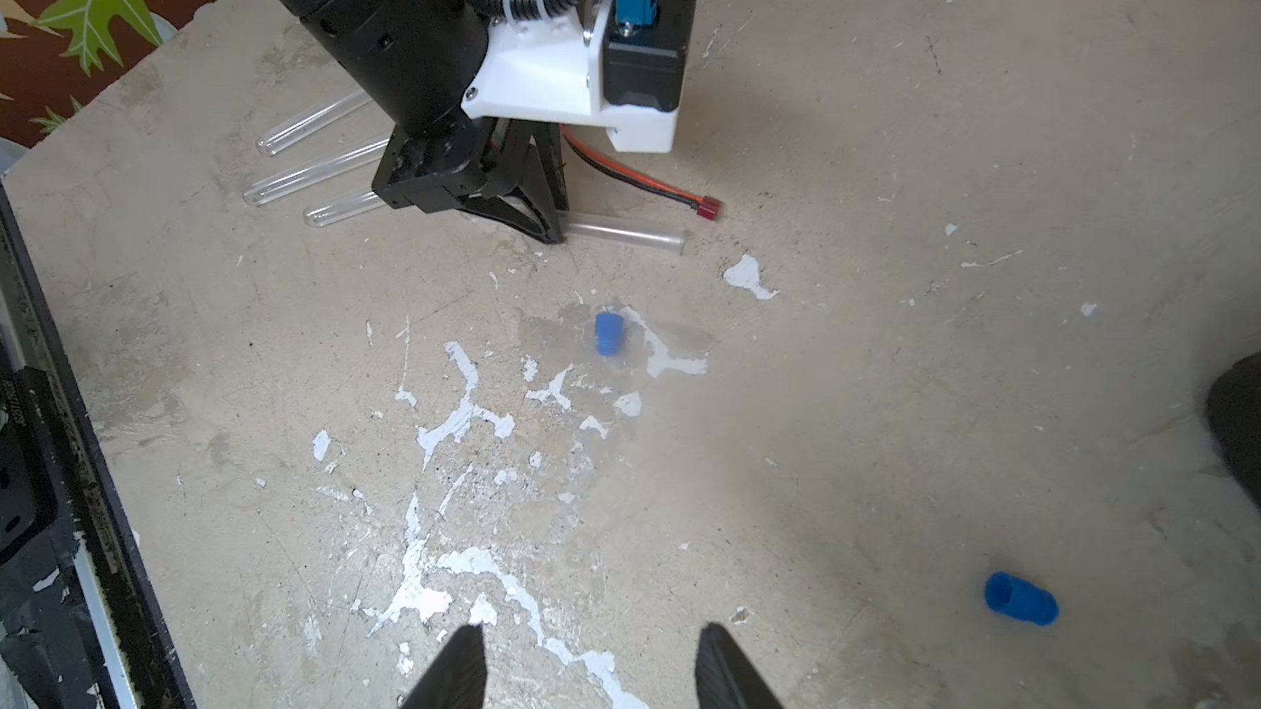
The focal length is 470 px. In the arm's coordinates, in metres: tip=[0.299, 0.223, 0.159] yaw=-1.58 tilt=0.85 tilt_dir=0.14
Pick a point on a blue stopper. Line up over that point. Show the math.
Blue stopper: pixel (1016, 598)
Where the gripper would land: (638, 612)
Gap right in the picture ~ 0.156 m
Gap up in the picture ~ 0.008 m
Picture right, in the arm's axes = (cos(yaw), sin(yaw)) = (cos(-1.58), sin(-1.58)) = (-0.009, -1.000)
Picture up, in the arm's axes = (-sin(yaw), cos(yaw)) = (1.000, -0.009)
Move = gap right * picture right + gap up * picture up = 0.156 * (-0.009, -1.000) + 0.008 * (1.000, -0.009) = (0.007, -0.156) m
Goal = tip + move = (0.299, 0.223) + (0.007, -0.156) = (0.306, 0.067) m
Length of the move = sqrt(0.007**2 + (-0.156)**2) = 0.156 m
Lined up before moving (within 0.02 m)? 0.156 >= 0.02, so no
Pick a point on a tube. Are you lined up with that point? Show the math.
Tube: pixel (325, 113)
Where the gripper would land: (638, 612)
Gap right in the picture ~ -0.241 m
Gap up in the picture ~ 0.339 m
Picture right, in the arm's axes = (cos(yaw), sin(yaw)) = (cos(-1.58), sin(-1.58)) = (-0.009, -1.000)
Picture up, in the arm's axes = (-sin(yaw), cos(yaw)) = (1.000, -0.009)
Move = gap right * picture right + gap up * picture up = -0.241 * (-0.009, -1.000) + 0.339 * (1.000, -0.009) = (0.341, 0.238) m
Goal = tip + move = (0.299, 0.223) + (0.341, 0.238) = (0.640, 0.461) m
Length of the move = sqrt(0.341**2 + 0.238**2) = 0.416 m
Lined up (within 0.02 m)? 0.416 >= 0.02, so no
